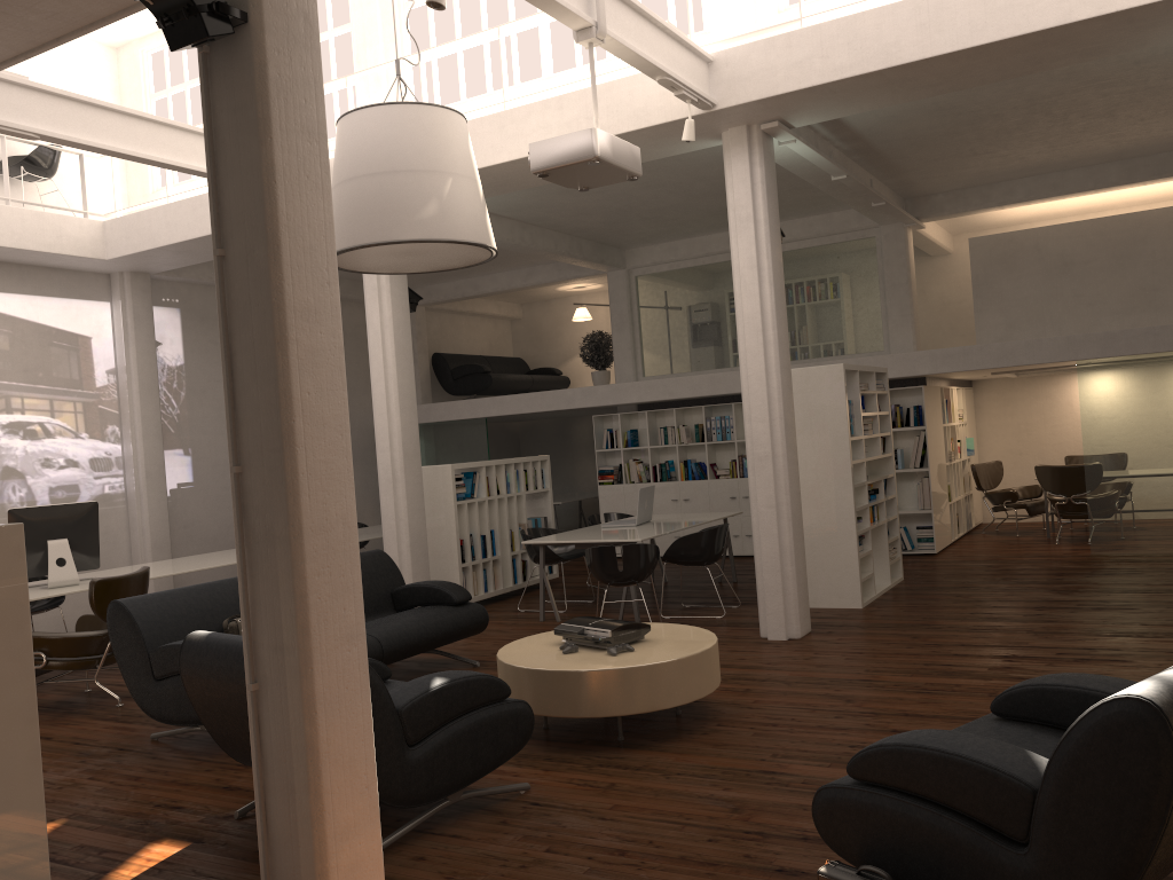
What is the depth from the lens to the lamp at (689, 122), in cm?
890.0
